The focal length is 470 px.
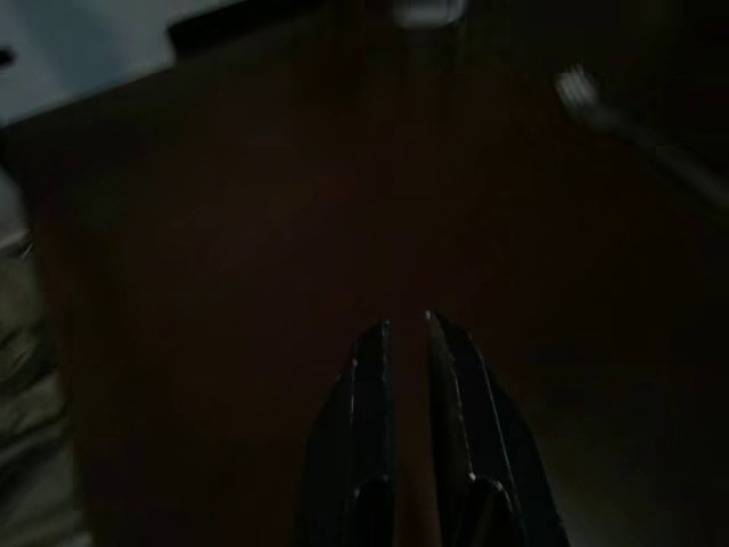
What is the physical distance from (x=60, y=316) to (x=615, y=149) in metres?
0.334

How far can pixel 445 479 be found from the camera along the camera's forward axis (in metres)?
0.073

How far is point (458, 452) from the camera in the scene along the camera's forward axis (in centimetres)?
7.1

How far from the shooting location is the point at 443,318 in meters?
0.103

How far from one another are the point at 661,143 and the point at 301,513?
0.997 feet

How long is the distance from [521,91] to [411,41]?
14.3 centimetres

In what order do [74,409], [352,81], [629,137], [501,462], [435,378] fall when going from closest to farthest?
[501,462] → [435,378] → [74,409] → [629,137] → [352,81]

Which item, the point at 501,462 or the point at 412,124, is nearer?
the point at 501,462

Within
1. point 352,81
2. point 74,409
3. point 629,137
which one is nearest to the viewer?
point 74,409

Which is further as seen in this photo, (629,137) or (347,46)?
(347,46)

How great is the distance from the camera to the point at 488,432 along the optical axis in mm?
72

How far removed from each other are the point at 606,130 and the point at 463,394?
0.280 meters

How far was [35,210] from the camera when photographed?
1.062ft

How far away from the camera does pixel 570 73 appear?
0.352 meters

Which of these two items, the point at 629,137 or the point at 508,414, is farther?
the point at 629,137

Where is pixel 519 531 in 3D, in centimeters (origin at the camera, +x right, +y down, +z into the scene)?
(2.0, 3.5, 6.1)

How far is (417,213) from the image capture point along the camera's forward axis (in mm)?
266

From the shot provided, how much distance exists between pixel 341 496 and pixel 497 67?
0.386 m

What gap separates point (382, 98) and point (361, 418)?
335mm

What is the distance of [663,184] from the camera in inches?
9.97

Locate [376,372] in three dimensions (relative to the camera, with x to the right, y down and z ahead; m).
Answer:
(0.002, 0.018, 0.085)

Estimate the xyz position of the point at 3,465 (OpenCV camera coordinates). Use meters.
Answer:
(-0.416, 0.220, 0.525)

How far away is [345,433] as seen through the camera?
0.237 feet
